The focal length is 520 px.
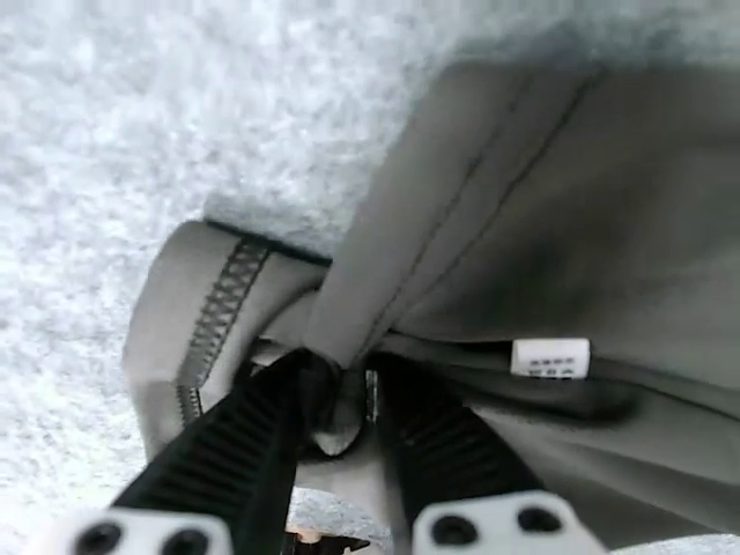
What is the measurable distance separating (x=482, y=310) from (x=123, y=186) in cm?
7.5

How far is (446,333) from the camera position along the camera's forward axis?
0.11 m

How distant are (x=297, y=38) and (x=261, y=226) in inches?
1.48

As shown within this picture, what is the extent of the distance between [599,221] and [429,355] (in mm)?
45

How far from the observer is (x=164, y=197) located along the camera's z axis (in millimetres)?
103

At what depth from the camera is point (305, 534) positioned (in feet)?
0.66

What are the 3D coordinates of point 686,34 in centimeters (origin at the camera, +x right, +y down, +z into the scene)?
(5.0, -3.6, 8.0)

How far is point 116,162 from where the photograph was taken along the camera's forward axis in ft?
0.32

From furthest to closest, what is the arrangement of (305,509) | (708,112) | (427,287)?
1. (305,509)
2. (427,287)
3. (708,112)

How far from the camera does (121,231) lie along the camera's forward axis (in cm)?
10.9

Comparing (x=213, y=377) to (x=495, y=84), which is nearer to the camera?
(x=495, y=84)

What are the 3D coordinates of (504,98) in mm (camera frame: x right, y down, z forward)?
(23, -27, 83)

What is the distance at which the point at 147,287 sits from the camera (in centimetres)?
10.6

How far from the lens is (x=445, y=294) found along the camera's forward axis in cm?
10.6

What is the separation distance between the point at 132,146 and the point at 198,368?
0.05m

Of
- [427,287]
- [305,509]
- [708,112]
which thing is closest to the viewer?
[708,112]

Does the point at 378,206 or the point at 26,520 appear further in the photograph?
the point at 26,520

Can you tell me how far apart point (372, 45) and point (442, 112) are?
0.01 m

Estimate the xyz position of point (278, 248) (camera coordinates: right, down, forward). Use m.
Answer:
(-0.016, -0.005, 0.108)

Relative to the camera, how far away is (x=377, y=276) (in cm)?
10.3

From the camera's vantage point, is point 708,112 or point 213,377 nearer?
point 708,112

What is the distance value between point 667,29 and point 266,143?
67 mm

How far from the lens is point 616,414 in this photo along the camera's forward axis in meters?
0.11
